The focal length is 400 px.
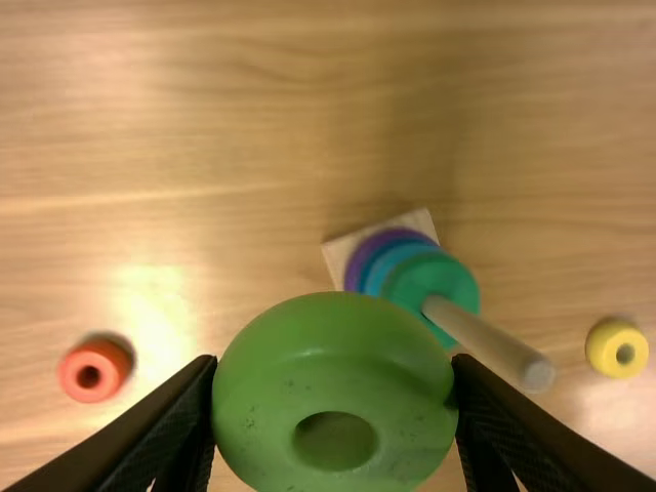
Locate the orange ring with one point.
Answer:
(93, 370)

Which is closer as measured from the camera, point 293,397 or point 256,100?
point 293,397

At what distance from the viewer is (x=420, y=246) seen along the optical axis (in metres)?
0.242

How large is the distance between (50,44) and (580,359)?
1.562 feet

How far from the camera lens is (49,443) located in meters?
0.293

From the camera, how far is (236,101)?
284 millimetres

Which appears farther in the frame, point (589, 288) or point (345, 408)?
point (589, 288)

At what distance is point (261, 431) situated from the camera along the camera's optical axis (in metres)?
0.078

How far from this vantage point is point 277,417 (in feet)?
0.252

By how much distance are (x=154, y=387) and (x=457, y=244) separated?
0.259m

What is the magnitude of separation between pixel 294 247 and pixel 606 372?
0.280 meters

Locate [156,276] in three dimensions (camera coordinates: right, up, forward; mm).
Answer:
(-127, -23, 290)

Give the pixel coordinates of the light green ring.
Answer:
[308,359]

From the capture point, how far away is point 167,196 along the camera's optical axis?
285 mm

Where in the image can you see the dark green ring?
[435, 278]

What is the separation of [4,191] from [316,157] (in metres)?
0.214

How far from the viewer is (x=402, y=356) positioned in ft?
0.248

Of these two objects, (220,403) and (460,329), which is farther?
(460,329)

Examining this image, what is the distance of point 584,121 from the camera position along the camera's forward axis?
325 mm

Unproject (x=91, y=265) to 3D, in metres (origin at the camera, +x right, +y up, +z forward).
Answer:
(-0.170, -0.016, 0.283)
